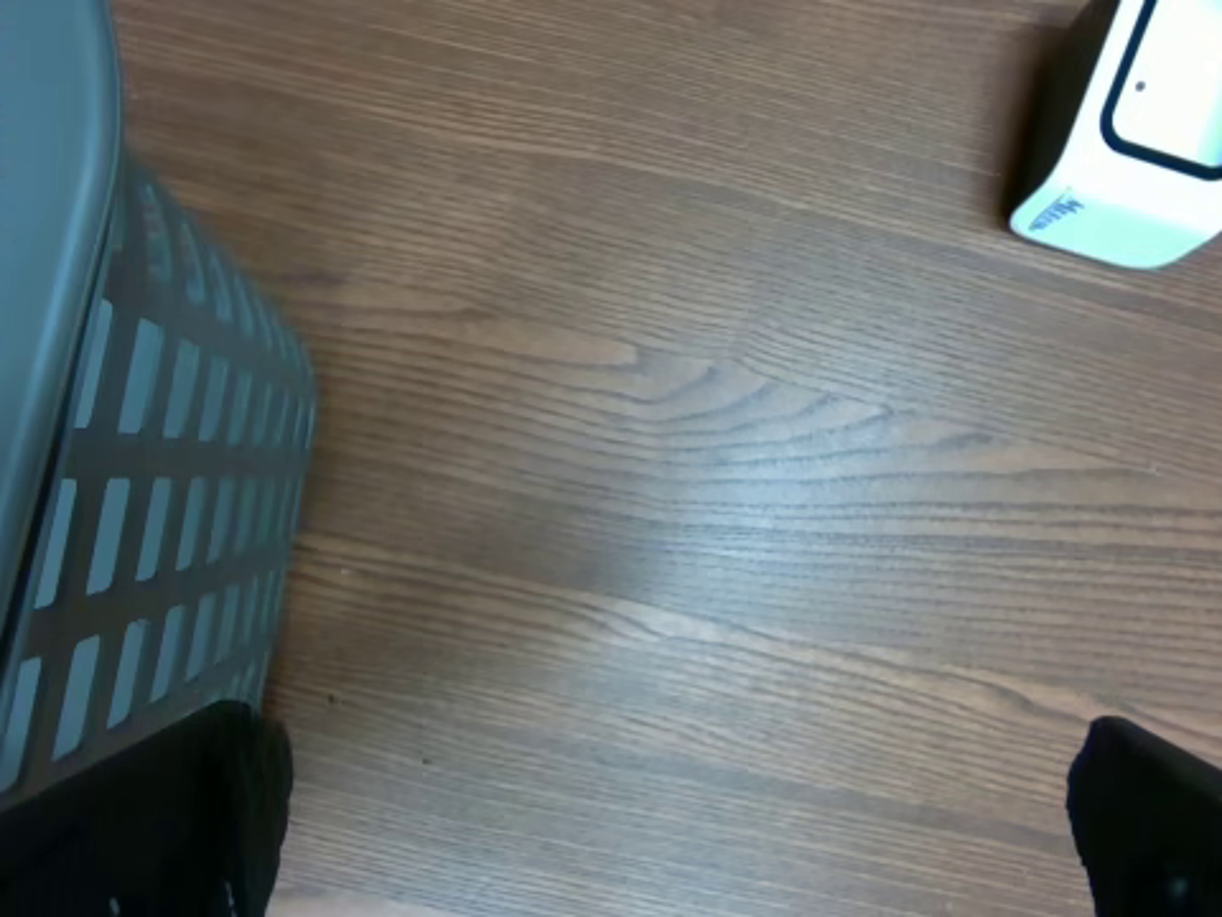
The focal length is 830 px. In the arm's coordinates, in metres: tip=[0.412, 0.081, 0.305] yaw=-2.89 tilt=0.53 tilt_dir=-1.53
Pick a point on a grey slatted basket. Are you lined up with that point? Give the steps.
Grey slatted basket: at (166, 360)
Spot straight below the gripper: (594, 567)
Gap right in the picture ~ -0.111 m
Gap up in the picture ~ 0.064 m
Picture right, in the arm's axes = (cos(yaw), sin(yaw)) = (cos(-2.89), sin(-2.89)) = (-0.969, -0.249)
Picture up, in the arm's axes = (-sin(yaw), cos(yaw)) = (0.249, -0.969)
Move = gap right * picture right + gap up * picture up = -0.111 * (-0.969, -0.249) + 0.064 * (0.249, -0.969) = (0.123, -0.034) m
Target = tip + move = (0.412, 0.081) + (0.123, -0.034) = (0.535, 0.047) m
Length of the move = sqrt(0.123**2 + (-0.034)**2) = 0.128 m
Lined up (within 0.02 m)? 0.128 >= 0.02, so no
